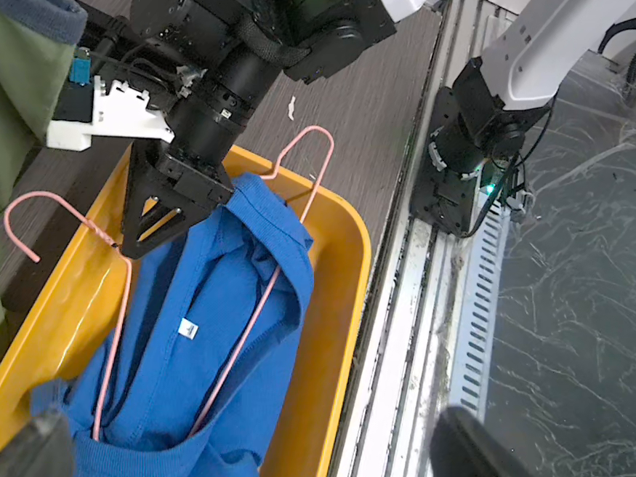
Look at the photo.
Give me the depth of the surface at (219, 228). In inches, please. 17.7
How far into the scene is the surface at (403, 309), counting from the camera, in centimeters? 55.2
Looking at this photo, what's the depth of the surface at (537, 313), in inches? 23.7
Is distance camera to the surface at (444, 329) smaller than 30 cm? No.
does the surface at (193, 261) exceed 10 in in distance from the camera Yes.
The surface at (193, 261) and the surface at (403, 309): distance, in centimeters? 23.6
